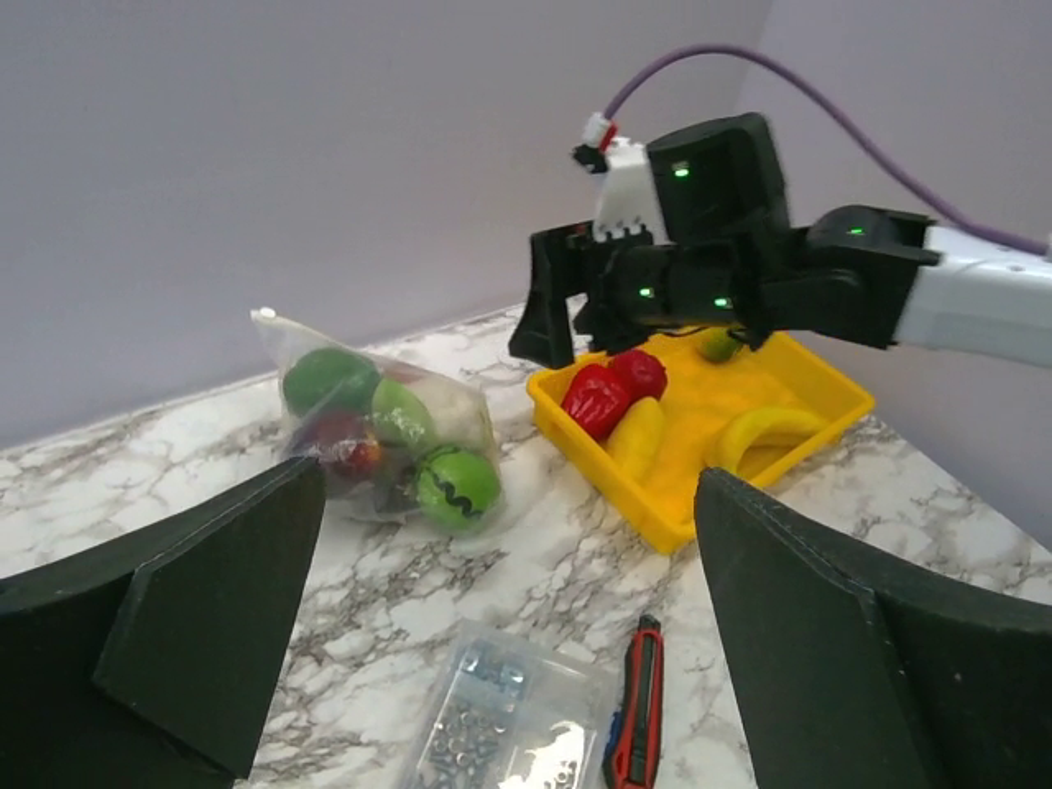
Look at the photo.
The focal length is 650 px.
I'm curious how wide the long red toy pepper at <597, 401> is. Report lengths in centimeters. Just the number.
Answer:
6.5
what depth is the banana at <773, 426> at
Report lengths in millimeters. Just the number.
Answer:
727
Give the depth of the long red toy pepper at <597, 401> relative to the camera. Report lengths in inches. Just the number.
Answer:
27.8
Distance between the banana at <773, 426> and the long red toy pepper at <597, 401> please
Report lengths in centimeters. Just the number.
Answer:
20.4
